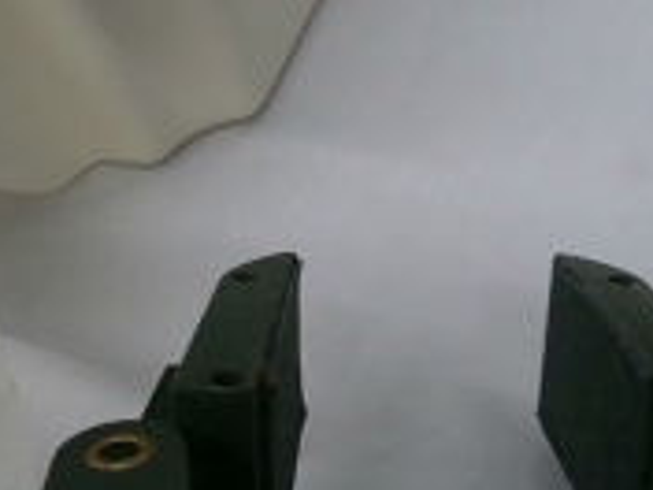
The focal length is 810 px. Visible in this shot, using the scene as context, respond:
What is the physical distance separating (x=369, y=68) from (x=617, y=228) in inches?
2.40

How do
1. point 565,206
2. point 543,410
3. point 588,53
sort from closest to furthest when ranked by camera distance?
point 543,410, point 565,206, point 588,53

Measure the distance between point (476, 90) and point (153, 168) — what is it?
64 millimetres

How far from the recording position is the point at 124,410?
0.421 ft

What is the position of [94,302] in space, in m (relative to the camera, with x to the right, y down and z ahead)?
(-0.040, 0.010, 0.142)

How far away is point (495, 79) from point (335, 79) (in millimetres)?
32

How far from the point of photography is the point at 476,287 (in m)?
0.129

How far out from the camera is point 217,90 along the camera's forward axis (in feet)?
0.492

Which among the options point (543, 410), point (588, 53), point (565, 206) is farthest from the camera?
point (588, 53)

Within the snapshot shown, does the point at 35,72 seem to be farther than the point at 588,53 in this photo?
No

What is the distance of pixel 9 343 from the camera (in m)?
0.141

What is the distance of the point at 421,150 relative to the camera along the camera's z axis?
0.488ft

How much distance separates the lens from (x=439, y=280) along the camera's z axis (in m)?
0.131

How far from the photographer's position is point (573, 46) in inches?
6.18

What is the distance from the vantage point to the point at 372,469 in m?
0.114

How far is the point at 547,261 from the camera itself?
12.9cm

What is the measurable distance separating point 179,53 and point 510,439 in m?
0.083

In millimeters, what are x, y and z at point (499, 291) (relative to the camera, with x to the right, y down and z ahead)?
(28, 7, 128)

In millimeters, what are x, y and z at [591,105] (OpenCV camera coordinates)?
(49, -25, 147)

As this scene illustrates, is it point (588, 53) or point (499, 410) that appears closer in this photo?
point (499, 410)

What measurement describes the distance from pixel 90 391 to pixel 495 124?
8.5 cm
